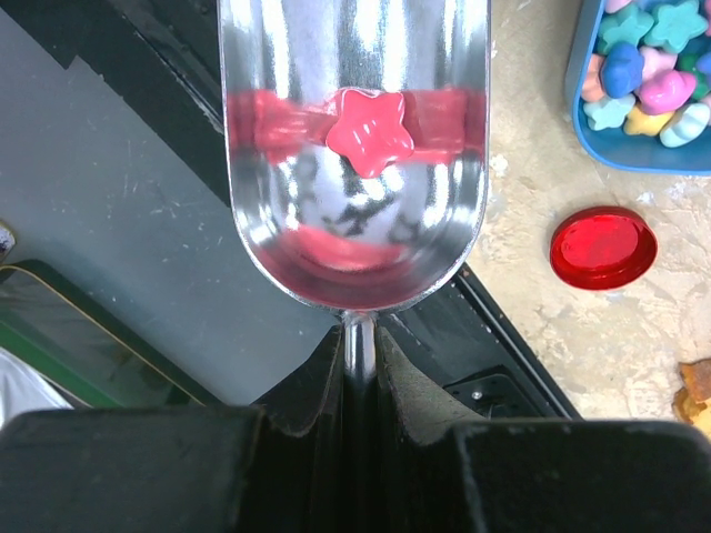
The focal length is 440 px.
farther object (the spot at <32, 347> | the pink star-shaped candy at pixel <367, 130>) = spot at <32, 347>
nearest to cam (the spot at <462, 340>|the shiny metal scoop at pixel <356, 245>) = shiny metal scoop at pixel <356, 245>
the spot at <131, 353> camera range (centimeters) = 50.3
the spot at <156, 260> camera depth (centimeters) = 39.8
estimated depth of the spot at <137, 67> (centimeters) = 28.3
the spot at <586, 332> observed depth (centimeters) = 35.4
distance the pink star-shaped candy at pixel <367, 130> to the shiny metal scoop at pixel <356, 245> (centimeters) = 3.2
